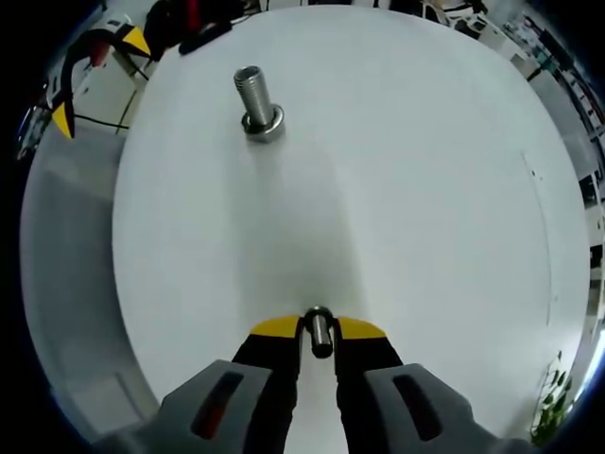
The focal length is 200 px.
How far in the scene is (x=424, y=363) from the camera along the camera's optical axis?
124mm

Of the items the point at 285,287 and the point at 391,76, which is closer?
the point at 285,287

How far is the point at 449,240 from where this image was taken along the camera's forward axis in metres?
0.140

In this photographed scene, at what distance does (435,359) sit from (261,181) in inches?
8.42

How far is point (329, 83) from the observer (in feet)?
0.548

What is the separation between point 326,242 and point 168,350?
180 mm

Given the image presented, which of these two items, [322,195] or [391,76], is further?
[391,76]

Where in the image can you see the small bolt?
[319,331]

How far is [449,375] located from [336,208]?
194 millimetres

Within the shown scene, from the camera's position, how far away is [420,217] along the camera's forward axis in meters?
0.143

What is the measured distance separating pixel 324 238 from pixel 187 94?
0.811ft

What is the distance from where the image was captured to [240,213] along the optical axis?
0.148 metres

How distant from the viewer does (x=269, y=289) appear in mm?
139

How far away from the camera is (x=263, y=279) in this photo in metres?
0.140

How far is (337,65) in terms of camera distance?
17.3 centimetres

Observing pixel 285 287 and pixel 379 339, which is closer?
pixel 379 339

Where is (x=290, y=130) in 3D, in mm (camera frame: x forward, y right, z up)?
(158, -16, 88)

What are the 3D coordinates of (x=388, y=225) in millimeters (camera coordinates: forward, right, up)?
(143, 59, 5)
